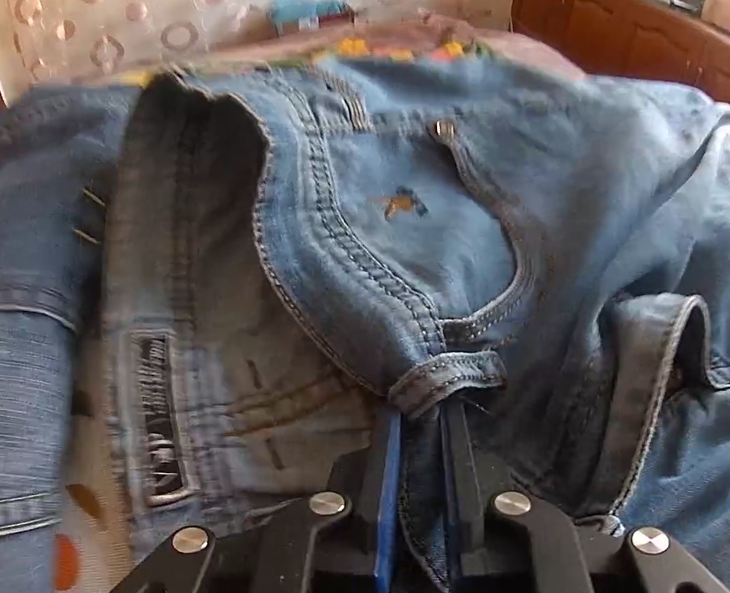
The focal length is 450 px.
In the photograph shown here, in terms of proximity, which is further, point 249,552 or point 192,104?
point 192,104

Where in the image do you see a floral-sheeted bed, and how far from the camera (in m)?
(93,519), 0.108 m

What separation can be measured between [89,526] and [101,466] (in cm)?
2.1

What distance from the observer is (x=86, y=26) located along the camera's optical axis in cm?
126.2

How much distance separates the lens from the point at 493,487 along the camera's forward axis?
8.1 cm

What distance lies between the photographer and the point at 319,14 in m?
1.465

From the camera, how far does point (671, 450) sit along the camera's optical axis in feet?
0.348

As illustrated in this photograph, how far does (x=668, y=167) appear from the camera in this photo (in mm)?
174

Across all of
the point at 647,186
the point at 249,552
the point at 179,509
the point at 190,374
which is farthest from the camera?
the point at 647,186

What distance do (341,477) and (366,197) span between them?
11.1 cm

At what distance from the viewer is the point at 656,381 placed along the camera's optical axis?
0.318 ft

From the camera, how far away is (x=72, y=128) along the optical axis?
171 mm

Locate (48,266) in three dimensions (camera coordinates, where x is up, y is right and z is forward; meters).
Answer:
(0.011, -0.112, 0.128)

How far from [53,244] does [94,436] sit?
0.226 ft

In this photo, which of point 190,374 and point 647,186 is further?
point 647,186

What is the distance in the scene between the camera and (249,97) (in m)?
0.152

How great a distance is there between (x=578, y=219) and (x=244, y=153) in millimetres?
135

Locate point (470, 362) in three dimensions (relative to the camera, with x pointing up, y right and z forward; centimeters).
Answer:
(-1.9, 3.0, 12.4)
